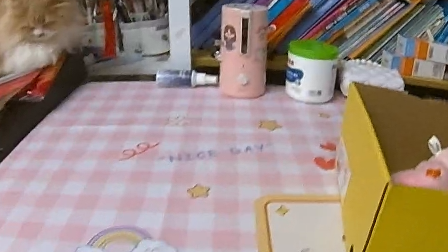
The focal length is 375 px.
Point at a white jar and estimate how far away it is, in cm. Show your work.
Position in the image: (312, 71)
Endpoints: (285, 69), (336, 73)
Span in pixels = sqrt((336 - 285)^2 + (73 - 69)^2) = 51 px
True span ≈ 9.0 cm
Depth = focal length * true span / span in pixels = 375 * 9.0 / 51 = 66.2 cm
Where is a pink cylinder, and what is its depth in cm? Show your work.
Position in the image: (243, 50)
Endpoints: (219, 49), (266, 51)
Span in pixels = sqrt((266 - 219)^2 + (51 - 49)^2) = 47 px
True span ≈ 8.1 cm
Depth = focal length * true span / span in pixels = 375 * 8.1 / 47 = 64.6 cm
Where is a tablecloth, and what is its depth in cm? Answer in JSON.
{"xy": [119, 183], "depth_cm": 43.5}
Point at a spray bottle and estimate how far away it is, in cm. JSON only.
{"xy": [186, 78], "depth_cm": 68.2}
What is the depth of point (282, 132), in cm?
54.8
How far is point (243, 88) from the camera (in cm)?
64.4
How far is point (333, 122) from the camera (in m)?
0.582
